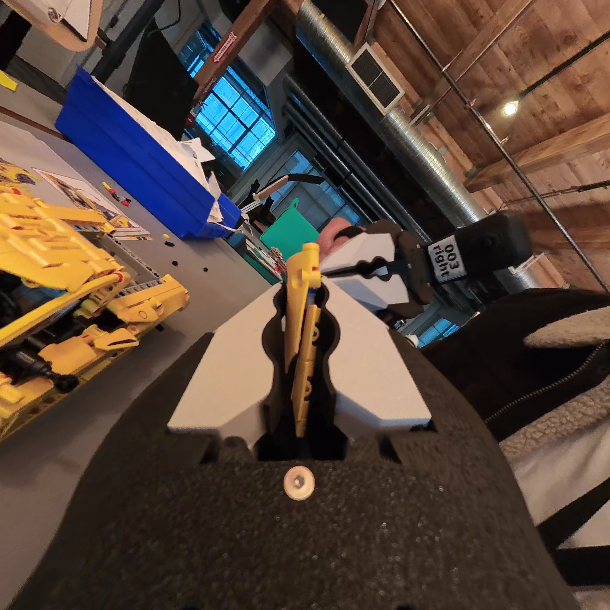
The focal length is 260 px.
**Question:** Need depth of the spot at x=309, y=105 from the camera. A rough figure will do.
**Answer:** 4.9 metres

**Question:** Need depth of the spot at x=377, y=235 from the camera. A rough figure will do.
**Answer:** 0.2 metres

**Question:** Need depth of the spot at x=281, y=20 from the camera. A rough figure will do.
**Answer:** 4.0 metres

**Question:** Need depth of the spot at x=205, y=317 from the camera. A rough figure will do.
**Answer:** 0.3 metres

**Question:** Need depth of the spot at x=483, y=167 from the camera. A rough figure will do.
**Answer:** 3.7 metres

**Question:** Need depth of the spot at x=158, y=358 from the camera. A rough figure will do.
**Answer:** 0.2 metres

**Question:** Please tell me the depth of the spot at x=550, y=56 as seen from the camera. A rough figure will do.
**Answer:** 2.2 metres

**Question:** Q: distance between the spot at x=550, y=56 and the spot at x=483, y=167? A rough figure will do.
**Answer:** 1.6 metres

